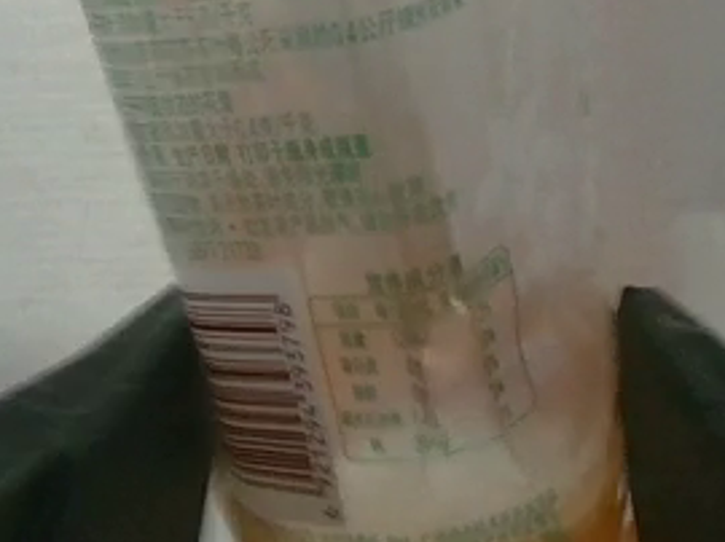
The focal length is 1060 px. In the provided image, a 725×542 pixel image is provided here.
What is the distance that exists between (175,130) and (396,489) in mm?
46

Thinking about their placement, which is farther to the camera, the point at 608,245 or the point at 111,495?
the point at 608,245

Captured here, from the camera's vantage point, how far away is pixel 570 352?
0.399 ft

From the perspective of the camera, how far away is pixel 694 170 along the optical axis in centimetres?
15.7

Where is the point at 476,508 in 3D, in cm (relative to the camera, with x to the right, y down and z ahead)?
(1.3, 2.6, 12.0)

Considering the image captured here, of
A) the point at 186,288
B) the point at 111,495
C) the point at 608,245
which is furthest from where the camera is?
the point at 608,245

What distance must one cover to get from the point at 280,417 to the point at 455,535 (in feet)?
0.078

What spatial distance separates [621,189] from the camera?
0.530ft

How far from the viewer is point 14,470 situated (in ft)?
0.275

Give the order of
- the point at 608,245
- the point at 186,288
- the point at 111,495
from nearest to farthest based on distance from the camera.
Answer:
1. the point at 111,495
2. the point at 186,288
3. the point at 608,245

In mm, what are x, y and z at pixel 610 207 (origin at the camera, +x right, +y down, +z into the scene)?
(39, -10, 164)

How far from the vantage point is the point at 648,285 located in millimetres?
169

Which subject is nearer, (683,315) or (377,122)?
(377,122)

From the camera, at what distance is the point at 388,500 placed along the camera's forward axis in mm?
120

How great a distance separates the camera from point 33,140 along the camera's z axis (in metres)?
0.184

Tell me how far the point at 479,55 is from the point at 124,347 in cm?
4.9

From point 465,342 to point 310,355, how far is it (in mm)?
17

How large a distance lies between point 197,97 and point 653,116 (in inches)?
3.06

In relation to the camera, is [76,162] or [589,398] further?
[76,162]

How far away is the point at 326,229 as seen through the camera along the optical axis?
0.354ft

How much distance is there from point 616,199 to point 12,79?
10.1 cm

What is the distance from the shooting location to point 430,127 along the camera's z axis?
10.5 cm

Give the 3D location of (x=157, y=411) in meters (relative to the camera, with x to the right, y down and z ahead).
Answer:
(-0.021, 0.014, 0.111)
